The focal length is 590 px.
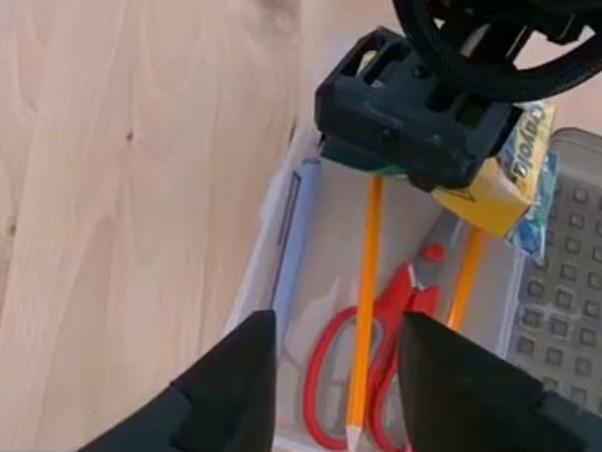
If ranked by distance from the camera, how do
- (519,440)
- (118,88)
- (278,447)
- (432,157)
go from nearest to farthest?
(519,440), (432,157), (278,447), (118,88)

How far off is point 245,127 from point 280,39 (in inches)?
2.51

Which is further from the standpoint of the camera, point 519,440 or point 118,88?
point 118,88

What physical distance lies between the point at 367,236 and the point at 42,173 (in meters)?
0.172

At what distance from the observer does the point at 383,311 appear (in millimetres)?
305

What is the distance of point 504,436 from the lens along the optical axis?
66 mm

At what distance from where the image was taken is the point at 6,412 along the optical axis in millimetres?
260

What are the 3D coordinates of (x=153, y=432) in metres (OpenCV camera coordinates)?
(-0.016, 0.022, 0.062)

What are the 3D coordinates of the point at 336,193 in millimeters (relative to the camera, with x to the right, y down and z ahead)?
(19, -18, 328)

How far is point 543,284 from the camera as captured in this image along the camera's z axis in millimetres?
341

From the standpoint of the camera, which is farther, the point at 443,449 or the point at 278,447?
the point at 278,447

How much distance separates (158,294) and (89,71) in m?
0.129

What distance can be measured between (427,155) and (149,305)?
16.7 centimetres

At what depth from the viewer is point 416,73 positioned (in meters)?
0.188

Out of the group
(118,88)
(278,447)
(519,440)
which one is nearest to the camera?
(519,440)

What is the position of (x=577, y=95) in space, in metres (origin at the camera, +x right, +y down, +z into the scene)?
(0.181, -0.085, 0.393)

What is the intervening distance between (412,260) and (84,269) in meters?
0.173

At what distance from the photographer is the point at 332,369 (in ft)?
0.961

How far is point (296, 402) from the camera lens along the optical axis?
0.286 metres

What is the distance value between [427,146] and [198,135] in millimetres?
173

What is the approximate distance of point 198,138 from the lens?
323 mm

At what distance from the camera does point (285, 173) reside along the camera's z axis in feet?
1.057

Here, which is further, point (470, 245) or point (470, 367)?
point (470, 245)
